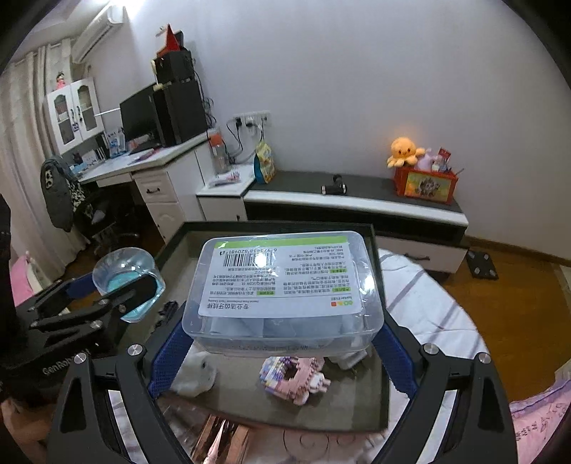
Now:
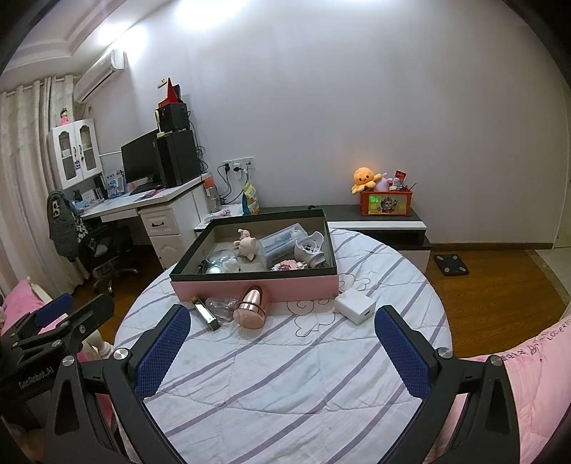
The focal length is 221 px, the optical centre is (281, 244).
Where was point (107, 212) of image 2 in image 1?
[103, 176]
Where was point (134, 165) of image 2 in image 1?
[134, 122]
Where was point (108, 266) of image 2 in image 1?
[107, 232]
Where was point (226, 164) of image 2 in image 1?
[237, 119]
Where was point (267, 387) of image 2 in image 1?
out of view
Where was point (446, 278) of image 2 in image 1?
[475, 280]
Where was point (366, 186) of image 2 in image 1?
[406, 162]
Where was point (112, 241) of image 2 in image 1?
[109, 206]
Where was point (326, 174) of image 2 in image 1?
[357, 139]
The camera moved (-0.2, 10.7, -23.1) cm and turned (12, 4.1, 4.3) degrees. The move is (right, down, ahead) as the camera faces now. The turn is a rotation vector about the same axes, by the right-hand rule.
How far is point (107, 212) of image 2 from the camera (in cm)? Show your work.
In image 1: (103, 176)
Lens distortion: too large to triangulate
Depth by eye ≈ 131.3 cm
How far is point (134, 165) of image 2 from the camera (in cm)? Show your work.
In image 1: (134, 122)
Lens distortion: too large to triangulate
Depth by eye ≈ 150.0 cm
